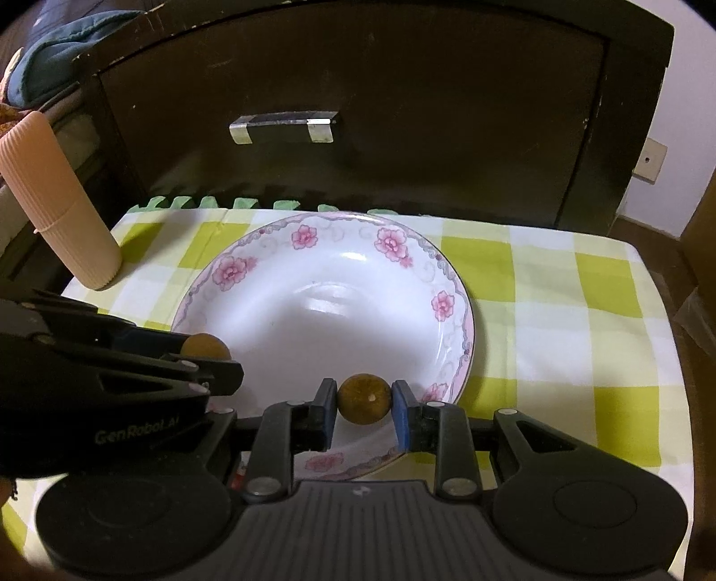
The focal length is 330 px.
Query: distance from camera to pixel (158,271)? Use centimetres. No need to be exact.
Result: I'd estimate 26 cm.
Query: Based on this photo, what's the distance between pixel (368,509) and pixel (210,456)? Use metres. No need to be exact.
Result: Straight line: 0.04 m.
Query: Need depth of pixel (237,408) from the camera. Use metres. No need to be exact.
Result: The camera is 0.18 m from pixel (237,408).
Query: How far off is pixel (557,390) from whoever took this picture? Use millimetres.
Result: Roughly 174 mm.
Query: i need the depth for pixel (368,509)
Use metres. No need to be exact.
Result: I'd say 0.05 m.
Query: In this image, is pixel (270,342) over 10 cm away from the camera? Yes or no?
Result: yes
